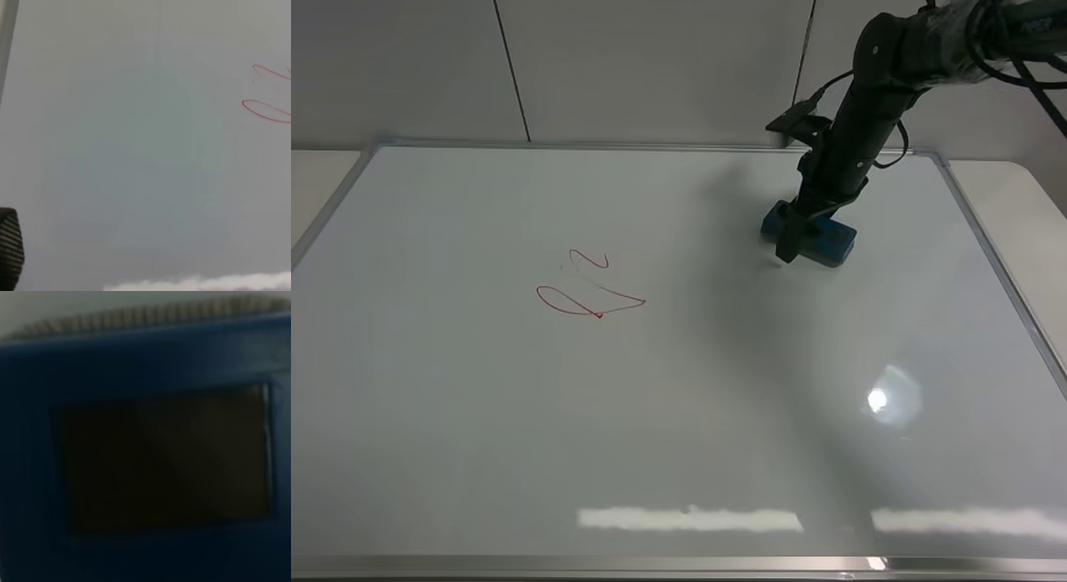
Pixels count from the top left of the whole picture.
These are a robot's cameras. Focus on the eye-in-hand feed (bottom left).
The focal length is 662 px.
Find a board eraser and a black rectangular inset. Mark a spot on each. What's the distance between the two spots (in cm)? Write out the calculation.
Board eraser: at (168, 516), depth ≈ 9.7 cm
Black rectangular inset: at (161, 455), depth ≈ 9.5 cm
Difference across the image ≈ 0.9 cm
Depth difference = 9.7 − 9.5 = 0.2 cm
Distance = √(difference across the image² + depth difference²) = √(0.9² + 0.2²) = 0.9 cm
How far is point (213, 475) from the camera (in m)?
0.096
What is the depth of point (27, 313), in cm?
11.0
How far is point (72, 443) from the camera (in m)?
0.095
